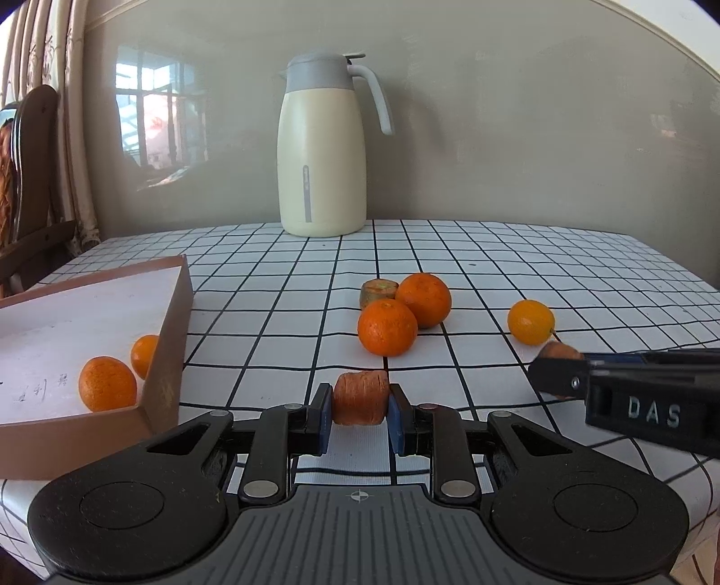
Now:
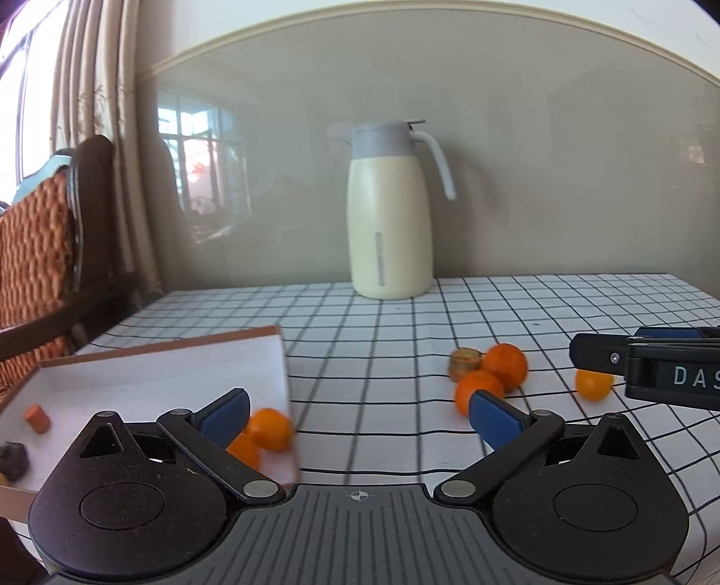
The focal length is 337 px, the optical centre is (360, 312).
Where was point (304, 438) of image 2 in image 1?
[192, 370]
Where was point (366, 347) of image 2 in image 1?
[280, 281]
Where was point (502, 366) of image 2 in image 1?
[419, 298]
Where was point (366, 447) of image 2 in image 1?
[251, 380]
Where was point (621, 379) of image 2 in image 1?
[566, 326]
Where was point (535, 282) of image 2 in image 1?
[479, 227]
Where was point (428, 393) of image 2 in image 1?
[333, 326]
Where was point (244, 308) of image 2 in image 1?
[170, 248]
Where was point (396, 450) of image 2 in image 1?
[286, 384]
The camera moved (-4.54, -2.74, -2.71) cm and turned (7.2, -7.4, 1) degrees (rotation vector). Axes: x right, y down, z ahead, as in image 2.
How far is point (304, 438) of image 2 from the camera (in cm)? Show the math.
In image 1: (192, 370)
Lens distortion: too large to triangulate
Estimated depth ≈ 24.3 cm
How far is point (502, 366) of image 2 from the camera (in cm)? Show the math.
In image 1: (419, 298)
Lens distortion: too large to triangulate
Estimated depth ≈ 25.8 cm
